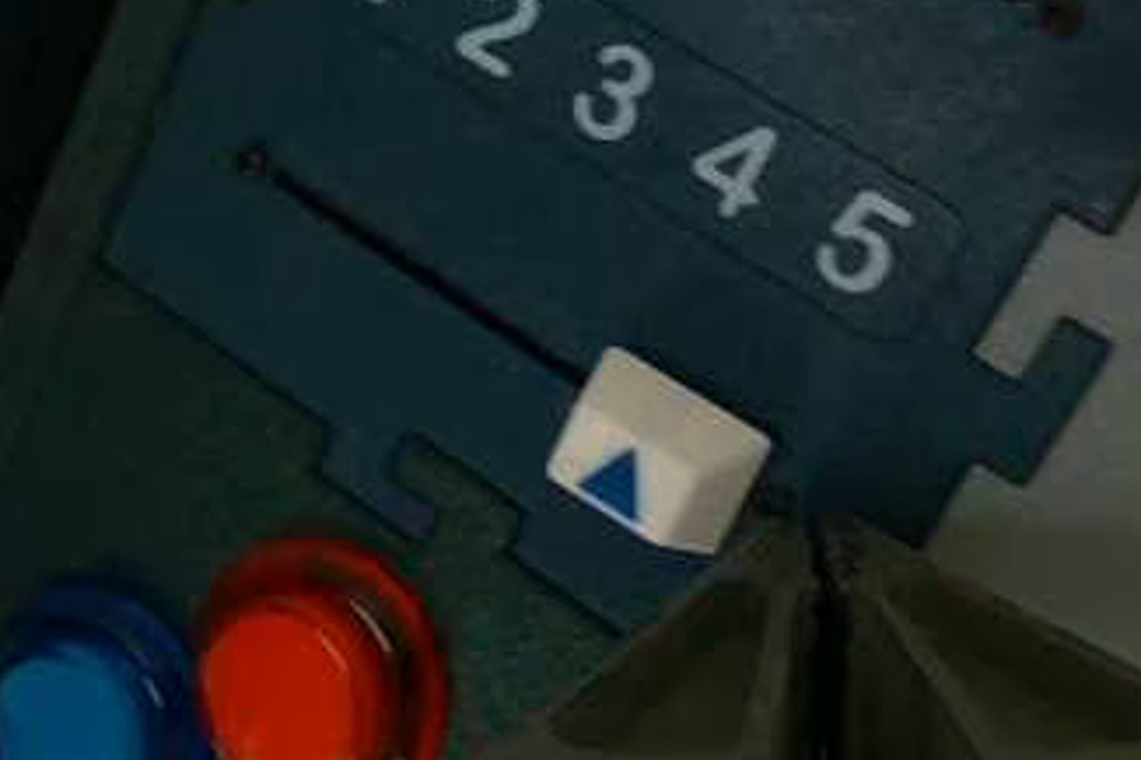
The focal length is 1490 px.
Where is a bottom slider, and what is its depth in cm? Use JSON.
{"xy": [652, 453], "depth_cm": 13.9}
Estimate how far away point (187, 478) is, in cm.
17.4
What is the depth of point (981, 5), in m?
0.138
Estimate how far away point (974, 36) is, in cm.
13.9
